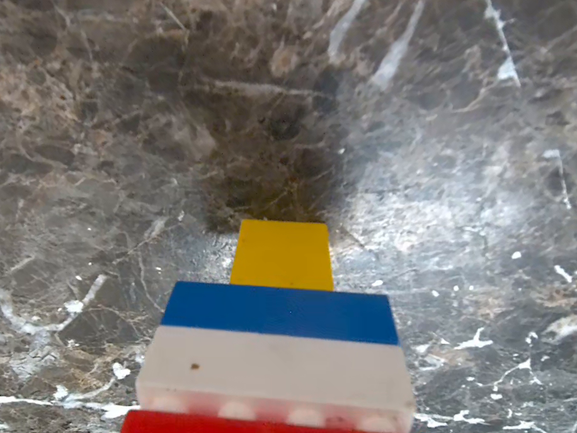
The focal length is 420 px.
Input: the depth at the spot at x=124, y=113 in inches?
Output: 5.6 inches.
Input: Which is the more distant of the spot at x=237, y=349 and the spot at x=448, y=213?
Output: The spot at x=448, y=213.
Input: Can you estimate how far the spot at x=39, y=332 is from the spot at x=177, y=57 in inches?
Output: 5.3 inches.
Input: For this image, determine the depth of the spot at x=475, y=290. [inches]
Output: 6.8 inches.
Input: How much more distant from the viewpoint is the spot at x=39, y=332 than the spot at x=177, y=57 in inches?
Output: 2.0 inches.
